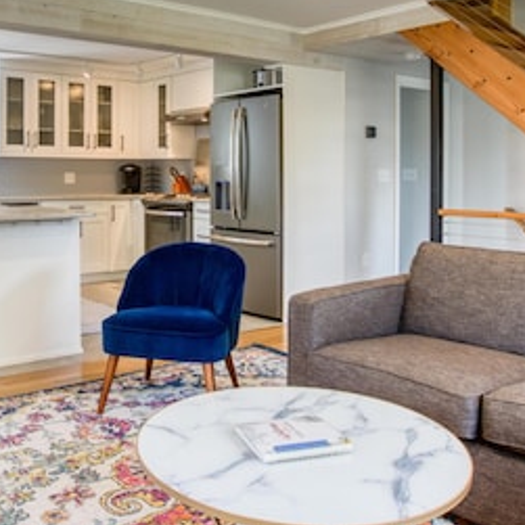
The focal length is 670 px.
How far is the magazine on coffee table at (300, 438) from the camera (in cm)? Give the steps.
Opposite edges: (244, 444), (342, 433)
Physical size ~ 25.5 cm
Size in pixels = sqrt((342 - 244)**2 + (444 - 433)**2) = 99 px
Depth = focal length * physical size / size in pixels = 670 * 25.5 / 99 = 172.6 cm
